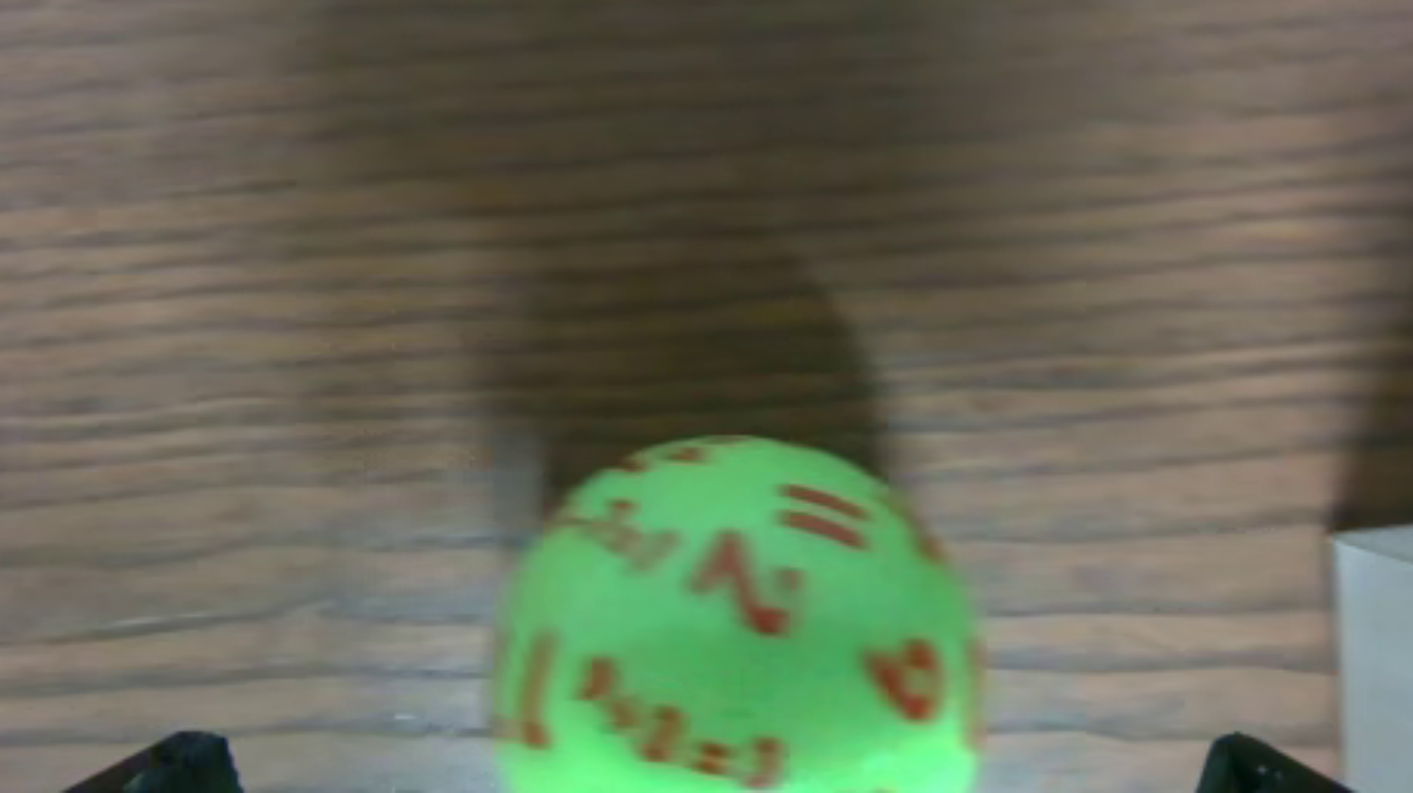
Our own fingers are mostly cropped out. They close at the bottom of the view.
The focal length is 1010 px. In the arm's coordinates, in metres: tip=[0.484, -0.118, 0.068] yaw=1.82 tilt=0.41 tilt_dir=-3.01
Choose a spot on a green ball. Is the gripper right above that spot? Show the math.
Green ball: at (735, 677)
Going straight down, the gripper lands at: (686, 754)
Error right in the picture ≈ 0.005 m
Error up in the picture ≈ 0.008 m
Picture right, in the arm's axes = (cos(yaw), sin(yaw)) = (cos(1.82), sin(1.82)) = (-0.247, 0.969)
Picture up, in the arm's axes = (-sin(yaw), cos(yaw)) = (-0.969, -0.247)
Move = error right × picture right + error up × picture up = 0.005 × (-0.247, 0.969) + 0.008 × (-0.969, -0.247) = (-0.009, 0.003) m
Goal = tip + move = (0.484, -0.118) + (-0.009, 0.003) = (0.475, -0.115) m
Distance to move = √((-0.009)² + 0.003²) = 0.009 m
Lined up (within 0.02 m)? 0.009 < 0.02, so yes
